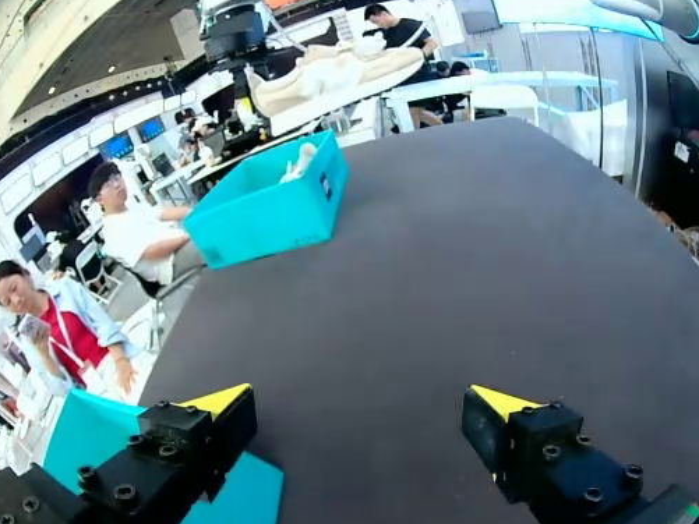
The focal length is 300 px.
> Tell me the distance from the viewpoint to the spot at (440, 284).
38.6 centimetres, roughly.
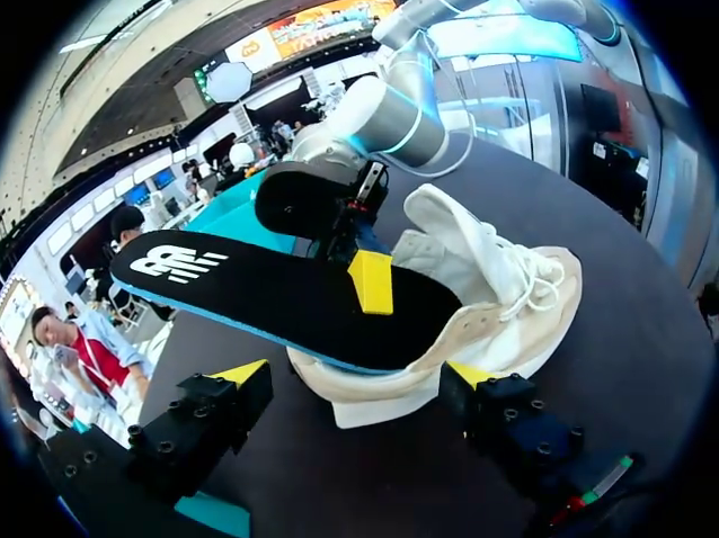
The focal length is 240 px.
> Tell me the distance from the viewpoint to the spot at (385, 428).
17.5 centimetres, roughly.
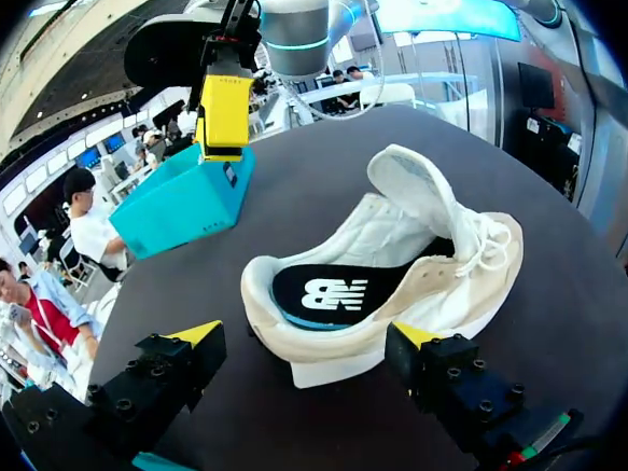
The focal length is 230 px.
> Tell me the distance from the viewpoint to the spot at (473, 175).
34.4 centimetres, roughly.
